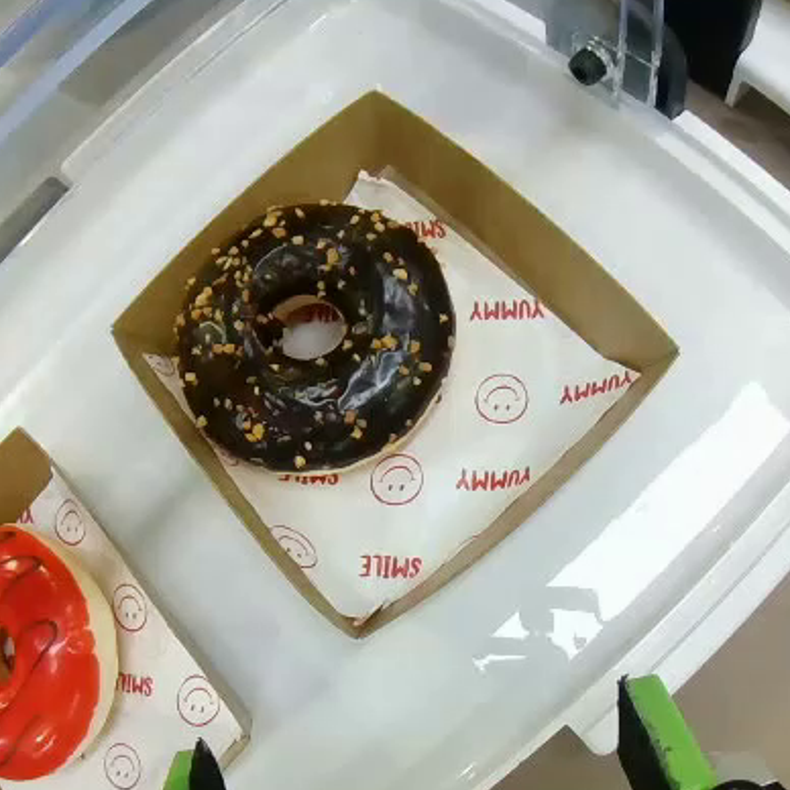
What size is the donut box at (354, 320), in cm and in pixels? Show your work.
Physical size ≈ 14.5 cm
Opposite edges: (241, 196), (530, 513)
Size in pixels = √((530 - 241)² + (513 - 196)²) = 429 px
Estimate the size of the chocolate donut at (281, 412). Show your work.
Physical size ≈ 8.9 cm
Opposite edges: (178, 347), (453, 326)
Size in pixels = √((453 - 178)² + (347 - 326)²) = 276 px
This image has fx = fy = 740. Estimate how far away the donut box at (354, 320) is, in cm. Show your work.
Distance = focal length · physical size / size in pixels = 740 · 14.5 / 429 = 25.0 cm
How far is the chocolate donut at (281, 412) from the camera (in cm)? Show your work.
Distance = focal length · physical size / size in pixels = 740 · 8.9 / 276 = 23.9 cm
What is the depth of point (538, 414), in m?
0.237
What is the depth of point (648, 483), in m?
0.226
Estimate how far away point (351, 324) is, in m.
0.230
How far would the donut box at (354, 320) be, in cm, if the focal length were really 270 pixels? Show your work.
Distance = focal length · physical size / size in pixels = 270 · 14.5 / 429 = 9.1 cm
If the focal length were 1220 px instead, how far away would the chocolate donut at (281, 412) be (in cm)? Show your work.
Distance = focal length · physical size / size in pixels = 1220 · 8.9 / 276 = 39.3 cm
